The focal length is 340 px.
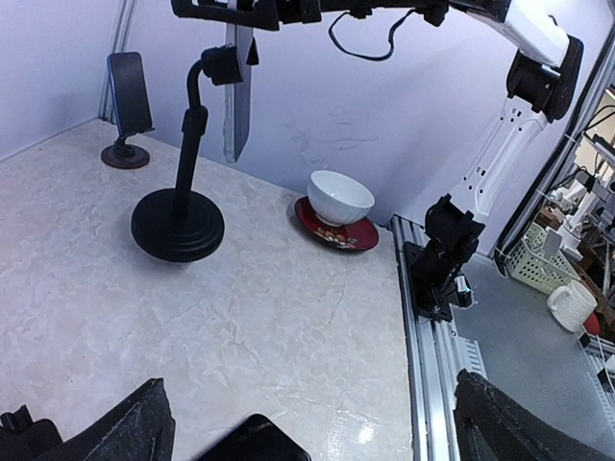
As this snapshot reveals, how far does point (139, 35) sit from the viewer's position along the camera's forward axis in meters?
0.613

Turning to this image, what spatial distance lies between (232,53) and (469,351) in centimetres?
48.1

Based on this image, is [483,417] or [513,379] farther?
[513,379]

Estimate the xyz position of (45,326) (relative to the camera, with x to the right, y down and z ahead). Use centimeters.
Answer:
(-25.6, 9.3, 25.3)

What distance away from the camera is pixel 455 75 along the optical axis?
584 millimetres

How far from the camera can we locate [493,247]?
74.9cm

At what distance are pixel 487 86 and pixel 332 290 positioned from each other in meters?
0.515

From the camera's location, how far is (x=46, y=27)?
39.3 cm

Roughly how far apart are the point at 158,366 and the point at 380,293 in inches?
13.02

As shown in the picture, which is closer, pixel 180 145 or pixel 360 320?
pixel 360 320

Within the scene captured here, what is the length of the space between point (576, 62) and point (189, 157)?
0.497m

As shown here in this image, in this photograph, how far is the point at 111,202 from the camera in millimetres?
441

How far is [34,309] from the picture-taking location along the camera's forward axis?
0.259 m

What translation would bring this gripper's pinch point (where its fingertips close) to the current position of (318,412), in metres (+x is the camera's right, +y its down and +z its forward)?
(0.009, 0.127, 0.206)

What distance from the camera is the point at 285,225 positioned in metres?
0.561

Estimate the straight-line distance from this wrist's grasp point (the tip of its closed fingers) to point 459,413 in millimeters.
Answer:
47

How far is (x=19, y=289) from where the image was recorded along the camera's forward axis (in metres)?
0.266

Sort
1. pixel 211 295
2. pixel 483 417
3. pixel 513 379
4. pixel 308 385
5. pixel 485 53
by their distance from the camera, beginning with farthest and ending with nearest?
pixel 485 53, pixel 513 379, pixel 211 295, pixel 308 385, pixel 483 417

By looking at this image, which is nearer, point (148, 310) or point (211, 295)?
point (148, 310)

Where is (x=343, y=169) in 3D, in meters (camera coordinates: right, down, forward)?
(0.075, -0.132, 0.718)

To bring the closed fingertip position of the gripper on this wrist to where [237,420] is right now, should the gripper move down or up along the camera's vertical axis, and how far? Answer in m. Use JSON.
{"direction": "down", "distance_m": 0.118}

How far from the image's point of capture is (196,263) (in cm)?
41.1

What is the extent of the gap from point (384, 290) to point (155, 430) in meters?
0.456

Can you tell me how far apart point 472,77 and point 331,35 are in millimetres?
293

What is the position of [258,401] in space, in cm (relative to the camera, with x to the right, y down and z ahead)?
(-4.7, 16.0, 28.8)

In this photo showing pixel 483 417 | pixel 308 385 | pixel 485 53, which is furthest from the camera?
pixel 485 53

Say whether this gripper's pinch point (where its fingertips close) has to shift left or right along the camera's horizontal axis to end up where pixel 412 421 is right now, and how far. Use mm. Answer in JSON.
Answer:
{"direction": "right", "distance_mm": 114}
